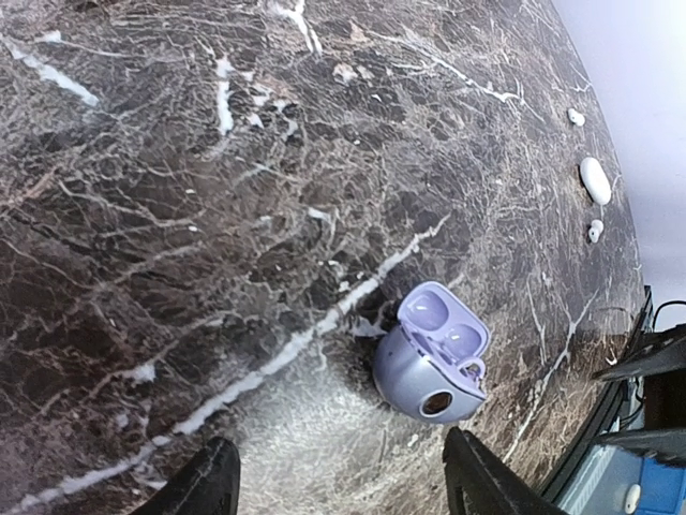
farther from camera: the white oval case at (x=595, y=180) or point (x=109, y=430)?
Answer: the white oval case at (x=595, y=180)
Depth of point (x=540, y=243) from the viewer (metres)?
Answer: ~0.267 metres
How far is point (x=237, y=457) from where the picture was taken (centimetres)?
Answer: ~9.6 centimetres
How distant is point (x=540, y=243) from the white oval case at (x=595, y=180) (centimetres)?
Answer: ~17.4 centimetres
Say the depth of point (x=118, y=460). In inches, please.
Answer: ~3.9 inches
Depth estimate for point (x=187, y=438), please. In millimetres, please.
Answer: ~115 millimetres
